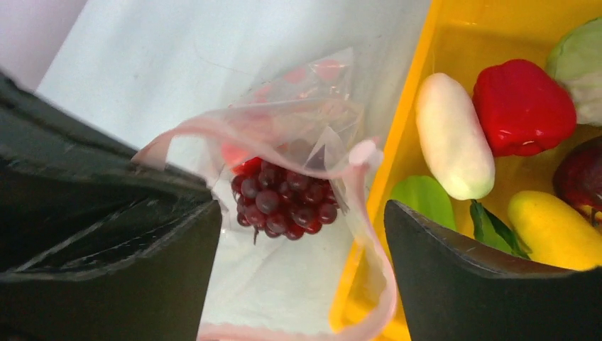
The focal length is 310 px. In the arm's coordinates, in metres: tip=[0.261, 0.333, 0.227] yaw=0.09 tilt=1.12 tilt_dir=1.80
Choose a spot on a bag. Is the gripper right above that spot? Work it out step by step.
Bag: at (310, 129)
Where the gripper would land: (354, 225)
Offset right in the image ≈ -0.047 m
Offset up in the image ≈ 0.114 m
Image right, in the arm's axes = (cos(yaw), sin(yaw)) = (cos(0.09), sin(0.09)) = (0.996, 0.090)
Image up, in the arm's axes = (-sin(yaw), cos(yaw)) = (-0.090, 0.996)
Move = offset right · image right + offset up · image up = -0.047 · (0.996, 0.090) + 0.114 · (-0.090, 0.996) = (-0.057, 0.109) m
Target = tip + move = (0.261, 0.333) + (-0.057, 0.109) = (0.204, 0.442) m
Length of the move = √((-0.057)² + 0.109²) = 0.123 m
Lined up (within 0.02 m)? 0.123 ≥ 0.02, so no
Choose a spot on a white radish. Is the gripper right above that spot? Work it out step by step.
White radish: at (456, 150)
Where the gripper would land: (354, 225)
Offset right in the image ≈ 0.104 m
Offset up in the image ≈ 0.064 m
Image right, in the arm's axes = (cos(yaw), sin(yaw)) = (cos(0.09), sin(0.09)) = (0.996, 0.090)
Image up, in the arm's axes = (-sin(yaw), cos(yaw)) = (-0.090, 0.996)
Move = offset right · image right + offset up · image up = 0.104 · (0.996, 0.090) + 0.064 · (-0.090, 0.996) = (0.098, 0.073) m
Target = tip + move = (0.261, 0.333) + (0.098, 0.073) = (0.359, 0.406) m
Length of the move = √(0.098² + 0.073²) = 0.122 m
Lined up (within 0.02 m)? 0.122 ≥ 0.02, so no
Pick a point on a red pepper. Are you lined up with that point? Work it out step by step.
Red pepper: at (523, 104)
Where the gripper would land: (354, 225)
Offset right in the image ≈ 0.161 m
Offset up in the image ≈ 0.101 m
Image right, in the arm's axes = (cos(yaw), sin(yaw)) = (cos(0.09), sin(0.09)) = (0.996, 0.090)
Image up, in the arm's axes = (-sin(yaw), cos(yaw)) = (-0.090, 0.996)
Move = offset right · image right + offset up · image up = 0.161 · (0.996, 0.090) + 0.101 · (-0.090, 0.996) = (0.151, 0.115) m
Target = tip + move = (0.261, 0.333) + (0.151, 0.115) = (0.412, 0.448) m
Length of the move = √(0.151² + 0.115²) = 0.190 m
Lined up (within 0.02 m)? 0.190 ≥ 0.02, so no
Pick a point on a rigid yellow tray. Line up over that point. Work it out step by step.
Rigid yellow tray: at (479, 32)
Where the gripper would land: (354, 225)
Offset right in the image ≈ 0.150 m
Offset up in the image ≈ 0.212 m
Image right, in the arm's axes = (cos(yaw), sin(yaw)) = (cos(0.09), sin(0.09)) = (0.996, 0.090)
Image up, in the arm's axes = (-sin(yaw), cos(yaw)) = (-0.090, 0.996)
Move = offset right · image right + offset up · image up = 0.150 · (0.996, 0.090) + 0.212 · (-0.090, 0.996) = (0.130, 0.225) m
Target = tip + move = (0.261, 0.333) + (0.130, 0.225) = (0.391, 0.558) m
Length of the move = √(0.130² + 0.225²) = 0.260 m
Already lined up (within 0.02 m)? 0.260 ≥ 0.02, so no
